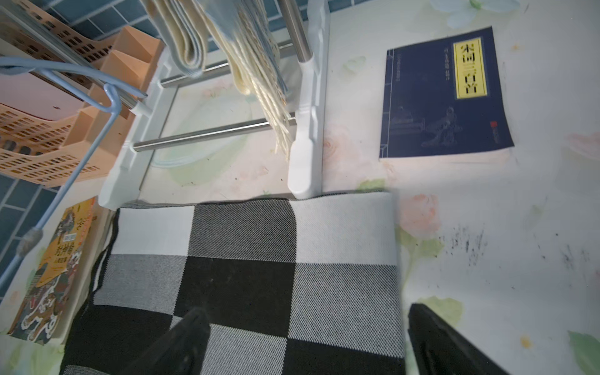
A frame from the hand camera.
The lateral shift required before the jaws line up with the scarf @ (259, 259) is 5.9 cm left.
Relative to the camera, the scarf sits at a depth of 27.7 cm.
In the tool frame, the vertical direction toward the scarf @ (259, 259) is down.
